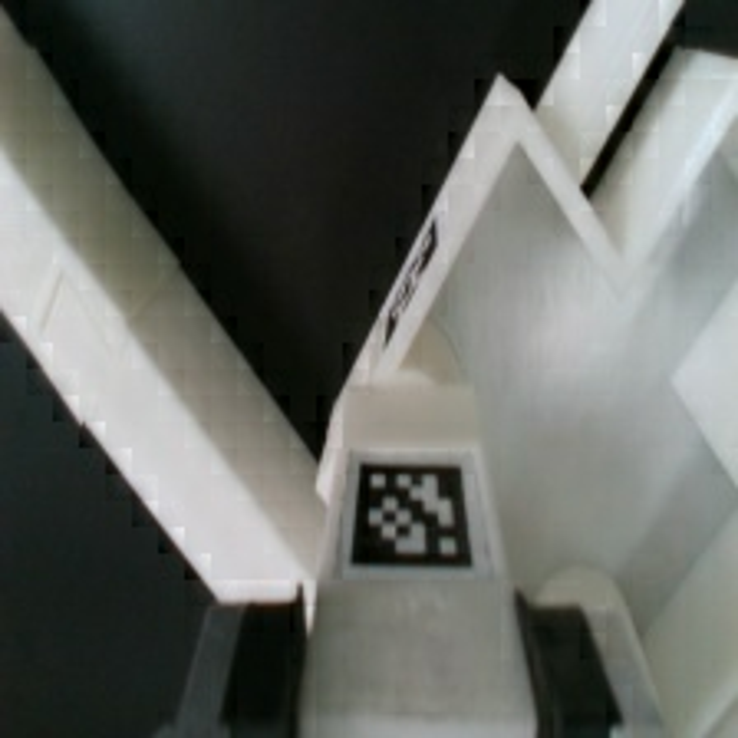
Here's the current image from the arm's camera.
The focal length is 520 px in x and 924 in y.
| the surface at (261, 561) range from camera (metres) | 0.14 |
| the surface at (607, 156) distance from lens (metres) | 0.14 |
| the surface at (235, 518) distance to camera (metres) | 0.13 |
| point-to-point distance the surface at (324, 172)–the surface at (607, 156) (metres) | 0.08 |
